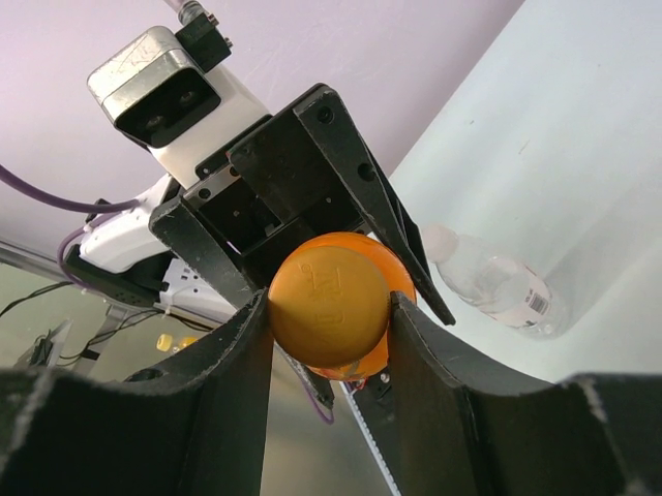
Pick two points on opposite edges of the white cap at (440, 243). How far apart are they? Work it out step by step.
True size: about 3.2 cm
Edges: (436, 224), (445, 260)
Size in the image = sqrt((445 - 436)^2 + (260 - 224)^2) = 37 px
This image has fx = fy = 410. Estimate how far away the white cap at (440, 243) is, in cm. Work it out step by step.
Distance = focal length * true size / size in the image = 410 * 3.2 / 37 = 35.5 cm
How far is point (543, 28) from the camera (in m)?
0.684
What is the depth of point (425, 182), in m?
0.739
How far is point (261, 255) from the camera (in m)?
0.228
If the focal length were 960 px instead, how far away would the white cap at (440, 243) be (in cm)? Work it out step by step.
Distance = focal length * true size / size in the image = 960 * 3.2 / 37 = 83.0 cm
